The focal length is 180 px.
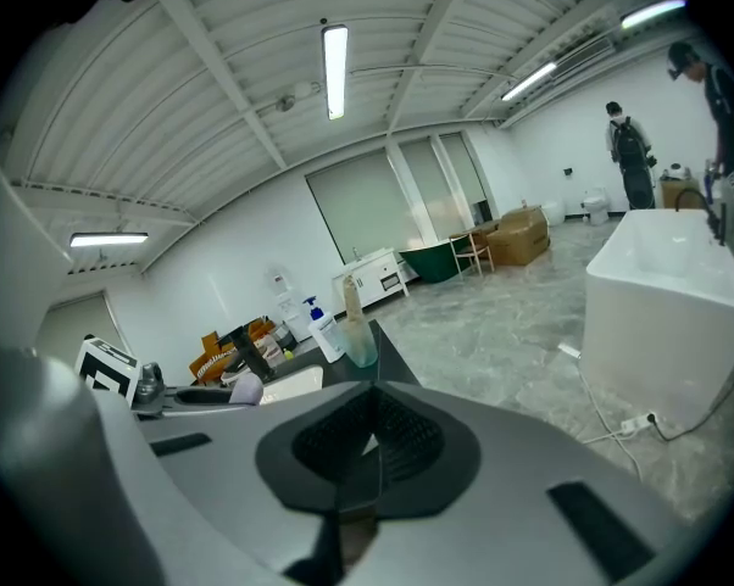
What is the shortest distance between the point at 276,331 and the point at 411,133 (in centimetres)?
400.2

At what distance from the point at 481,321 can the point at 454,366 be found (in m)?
0.538

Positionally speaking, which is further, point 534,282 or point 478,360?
point 534,282

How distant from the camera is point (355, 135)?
7.667 feet

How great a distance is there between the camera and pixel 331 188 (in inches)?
109.30

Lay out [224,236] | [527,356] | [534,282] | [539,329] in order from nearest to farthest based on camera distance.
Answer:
[527,356] → [539,329] → [534,282] → [224,236]

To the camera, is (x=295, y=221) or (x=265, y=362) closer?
(x=265, y=362)

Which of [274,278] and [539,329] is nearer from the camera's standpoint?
[539,329]

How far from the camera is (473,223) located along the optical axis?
2.979 meters

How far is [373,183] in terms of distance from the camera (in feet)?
9.324

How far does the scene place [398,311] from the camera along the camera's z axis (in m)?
2.343

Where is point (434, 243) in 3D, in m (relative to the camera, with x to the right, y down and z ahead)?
(1.184, -0.882, 3.033)

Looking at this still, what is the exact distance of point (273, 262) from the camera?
2.795 m

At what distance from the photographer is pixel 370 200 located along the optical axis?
9.486 ft

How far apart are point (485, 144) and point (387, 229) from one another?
2.841 metres

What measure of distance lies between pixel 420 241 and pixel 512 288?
6.084ft

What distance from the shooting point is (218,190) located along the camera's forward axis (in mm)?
2195

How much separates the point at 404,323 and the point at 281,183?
2847mm

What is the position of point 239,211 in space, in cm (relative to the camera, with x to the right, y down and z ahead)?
(-211.3, -134.5, 256.2)

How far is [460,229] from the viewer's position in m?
3.130

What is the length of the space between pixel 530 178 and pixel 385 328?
4.668 metres

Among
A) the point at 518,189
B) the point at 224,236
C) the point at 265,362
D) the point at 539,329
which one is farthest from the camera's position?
the point at 518,189

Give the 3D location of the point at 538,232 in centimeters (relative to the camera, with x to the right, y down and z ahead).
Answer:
(223.8, -81.0, 178.7)
